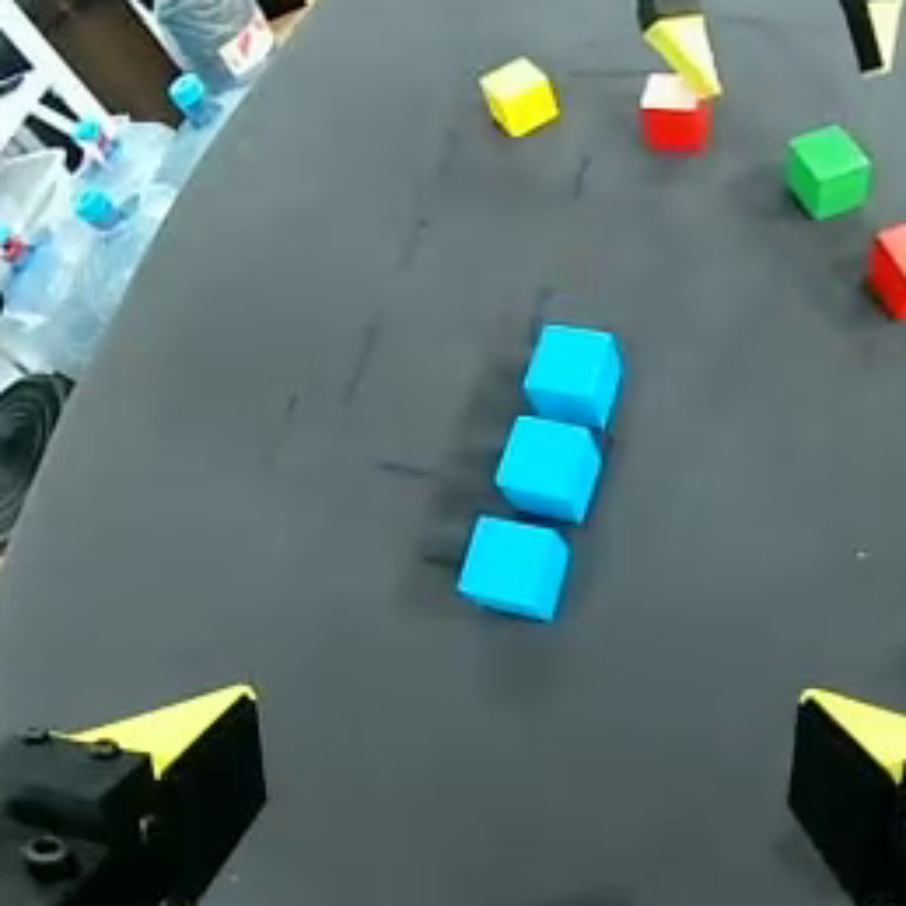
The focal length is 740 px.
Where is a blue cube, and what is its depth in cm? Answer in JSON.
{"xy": [515, 564], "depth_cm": 26.6}
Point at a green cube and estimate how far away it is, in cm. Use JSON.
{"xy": [827, 169], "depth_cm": 30.5}
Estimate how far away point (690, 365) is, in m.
0.315
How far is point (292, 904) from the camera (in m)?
0.254
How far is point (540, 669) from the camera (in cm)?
27.6
